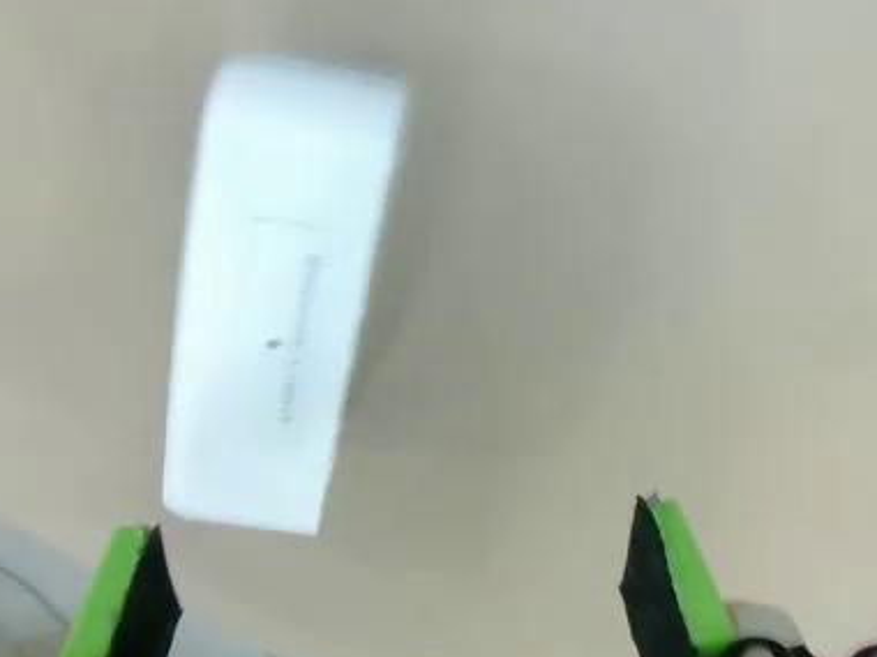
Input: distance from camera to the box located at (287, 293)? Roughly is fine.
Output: Its depth is about 21 cm.
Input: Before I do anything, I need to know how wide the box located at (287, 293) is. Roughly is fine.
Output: I'd estimate 5 cm.
